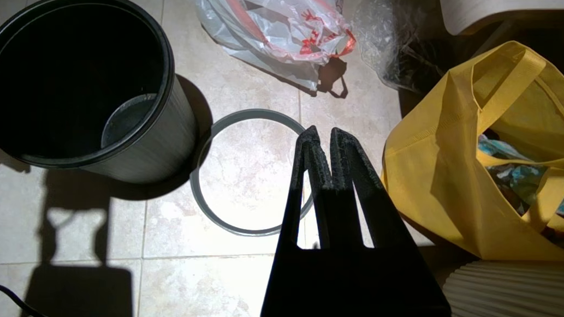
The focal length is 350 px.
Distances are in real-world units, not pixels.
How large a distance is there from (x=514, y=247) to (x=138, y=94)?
2.313 feet

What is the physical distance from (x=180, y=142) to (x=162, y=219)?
167 mm

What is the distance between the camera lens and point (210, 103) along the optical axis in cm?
74.1

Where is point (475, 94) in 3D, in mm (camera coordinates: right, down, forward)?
(254, -84, 446)

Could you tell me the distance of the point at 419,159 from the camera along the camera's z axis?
57.6 cm

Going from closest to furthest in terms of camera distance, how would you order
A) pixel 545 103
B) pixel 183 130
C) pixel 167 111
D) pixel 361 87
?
1. pixel 545 103
2. pixel 167 111
3. pixel 183 130
4. pixel 361 87

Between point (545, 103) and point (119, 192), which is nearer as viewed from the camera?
point (545, 103)

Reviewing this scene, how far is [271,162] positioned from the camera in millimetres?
707

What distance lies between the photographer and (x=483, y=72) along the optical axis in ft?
1.326

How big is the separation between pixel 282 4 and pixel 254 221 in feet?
1.350

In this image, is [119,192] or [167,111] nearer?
[167,111]

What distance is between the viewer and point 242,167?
2.312 feet

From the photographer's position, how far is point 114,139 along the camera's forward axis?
72.1 cm

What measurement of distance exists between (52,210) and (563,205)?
2.840 ft

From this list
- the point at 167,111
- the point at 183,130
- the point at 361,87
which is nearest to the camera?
the point at 167,111

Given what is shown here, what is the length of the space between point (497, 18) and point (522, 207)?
0.289 m

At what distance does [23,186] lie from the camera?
2.290 feet

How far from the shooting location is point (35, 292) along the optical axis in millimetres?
648

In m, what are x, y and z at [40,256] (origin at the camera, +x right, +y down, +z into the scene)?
(-0.444, 0.180, 0.665)

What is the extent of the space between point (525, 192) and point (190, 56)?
678mm

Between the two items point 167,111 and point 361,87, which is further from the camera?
point 361,87

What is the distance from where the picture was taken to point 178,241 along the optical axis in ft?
2.198

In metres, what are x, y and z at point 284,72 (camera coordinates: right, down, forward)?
(0.003, -0.171, 0.704)
